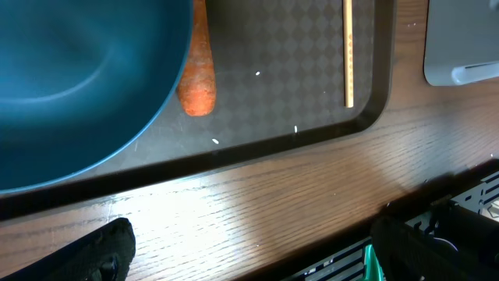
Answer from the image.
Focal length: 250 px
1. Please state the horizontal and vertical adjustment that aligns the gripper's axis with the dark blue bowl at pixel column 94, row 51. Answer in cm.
Move the gripper 10.7 cm to the left and 5.2 cm up.
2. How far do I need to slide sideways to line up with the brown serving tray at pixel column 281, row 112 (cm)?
That's 2.9 cm to the right.
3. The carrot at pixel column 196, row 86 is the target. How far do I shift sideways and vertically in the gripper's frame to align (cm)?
The sideways and vertical offset from the gripper's axis to the carrot at pixel column 196, row 86 is 3.8 cm to the left and 2.9 cm up.
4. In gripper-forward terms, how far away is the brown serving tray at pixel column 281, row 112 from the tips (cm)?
Estimated 15.8 cm.
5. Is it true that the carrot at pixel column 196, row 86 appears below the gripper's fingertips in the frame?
No.
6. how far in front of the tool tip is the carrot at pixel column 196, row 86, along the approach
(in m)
The carrot at pixel column 196, row 86 is 0.104 m ahead.
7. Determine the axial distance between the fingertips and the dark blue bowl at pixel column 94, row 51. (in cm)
Estimated 11.0 cm.
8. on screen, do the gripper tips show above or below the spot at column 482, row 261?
In the image, the gripper tips are above the spot at column 482, row 261.
